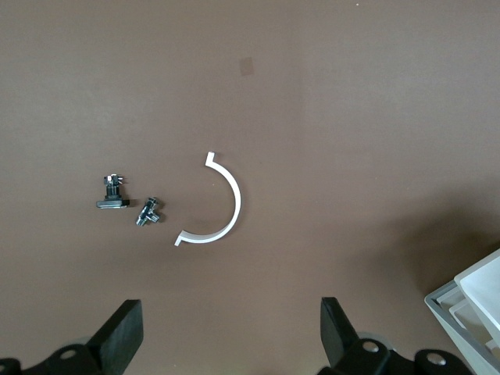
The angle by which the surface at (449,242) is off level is 0°.
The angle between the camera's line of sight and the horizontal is 80°.
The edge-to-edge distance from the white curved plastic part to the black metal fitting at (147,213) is 4.8cm.
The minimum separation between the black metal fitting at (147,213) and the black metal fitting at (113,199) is 2.9cm.
